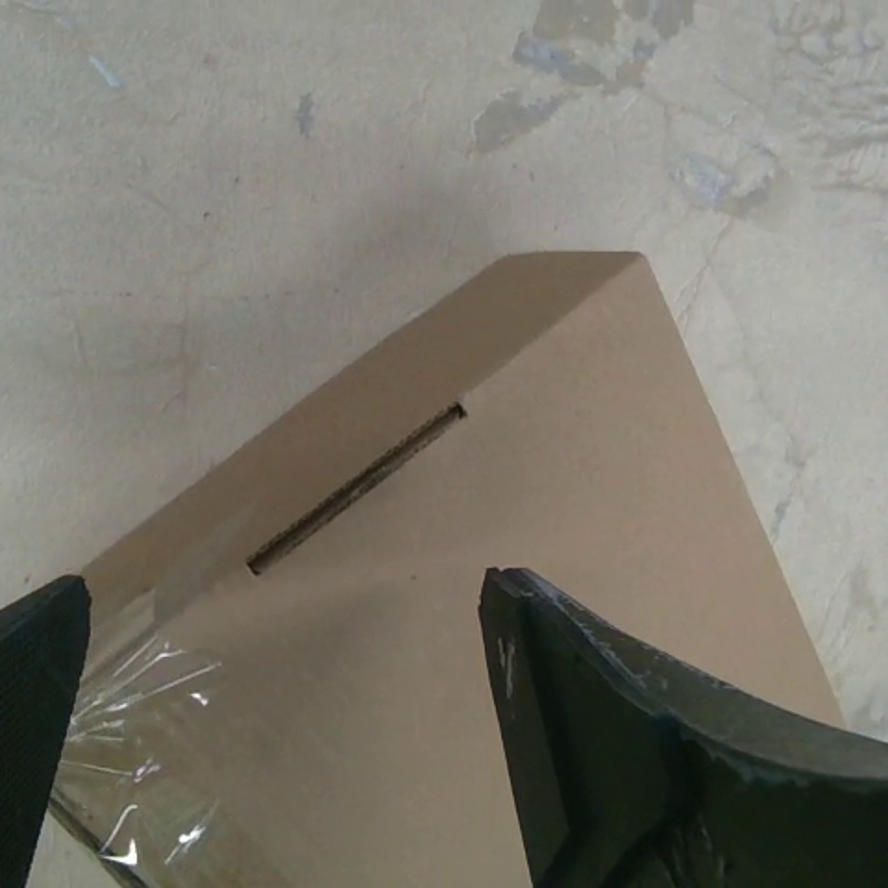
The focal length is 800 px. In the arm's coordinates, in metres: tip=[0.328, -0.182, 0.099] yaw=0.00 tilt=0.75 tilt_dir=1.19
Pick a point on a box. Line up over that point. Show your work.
Box: pixel (509, 443)
Spot straight below the gripper: (262, 545)
Error right in the picture ≈ 0.058 m
Error up in the picture ≈ 0.020 m
Picture right, in the arm's axes = (cos(yaw), sin(yaw)) = (cos(0.00), sin(0.00)) = (1.000, 0.000)
Picture up, in the arm's axes = (-sin(yaw), cos(yaw)) = (0.000, 1.000)
Move = error right × picture right + error up × picture up = 0.058 × (1.000, 0.000) + 0.020 × (0.000, 1.000) = (0.058, 0.020) m
New position = tip + move = (0.328, -0.182) + (0.058, 0.020) = (0.386, -0.162) m
Distance to move = √(0.058² + 0.020²) = 0.061 m
Lined up before the move (within 0.02 m)? 0.061 ≥ 0.02, so no
